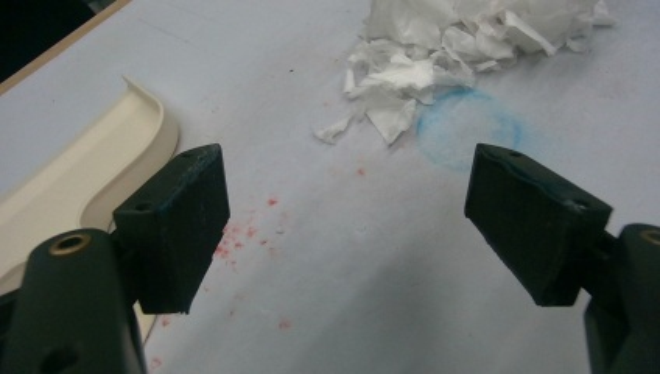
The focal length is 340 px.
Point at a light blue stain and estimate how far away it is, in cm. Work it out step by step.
Position in the image: (469, 120)
Edges: (421, 147), (506, 109)
Apparent span = √((506 − 421)² + (147 − 109)²) = 93 px
Real span ≈ 4.3 cm
Distance from the camera = focal length × real span / apparent span = 340 × 4.3 / 93 = 15.7 cm
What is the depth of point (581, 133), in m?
0.141
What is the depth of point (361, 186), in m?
0.157
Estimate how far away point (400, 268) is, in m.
0.132
